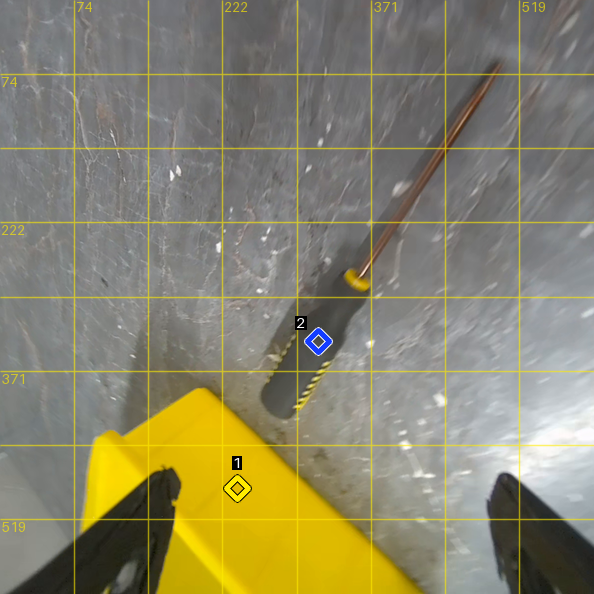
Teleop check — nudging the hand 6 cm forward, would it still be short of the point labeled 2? yes
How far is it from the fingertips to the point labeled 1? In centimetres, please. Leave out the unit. 14.4
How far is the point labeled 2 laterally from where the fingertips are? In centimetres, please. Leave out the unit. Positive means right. -0.6
